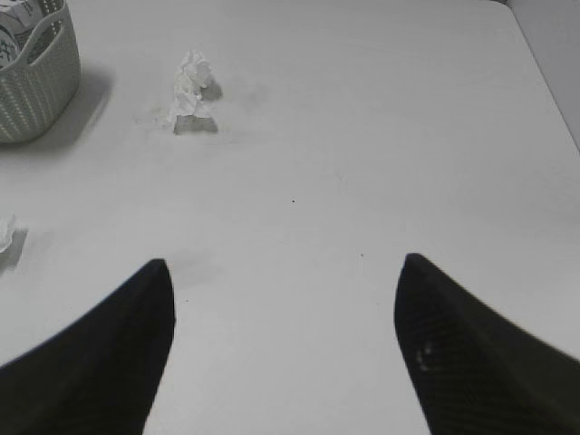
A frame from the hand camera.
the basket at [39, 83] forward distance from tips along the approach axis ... 13 in.
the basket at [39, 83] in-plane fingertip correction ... 9 in left, then 0 in up.
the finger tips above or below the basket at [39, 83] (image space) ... Below.
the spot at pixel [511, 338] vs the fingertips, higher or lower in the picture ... Lower.
